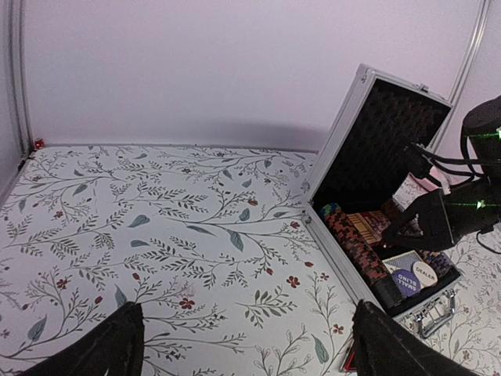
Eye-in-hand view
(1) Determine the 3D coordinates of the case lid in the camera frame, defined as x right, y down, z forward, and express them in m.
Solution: (0.188, -0.095, 0.316)
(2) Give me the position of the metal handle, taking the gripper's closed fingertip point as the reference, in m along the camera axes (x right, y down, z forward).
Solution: (0.228, 0.135, 0.158)
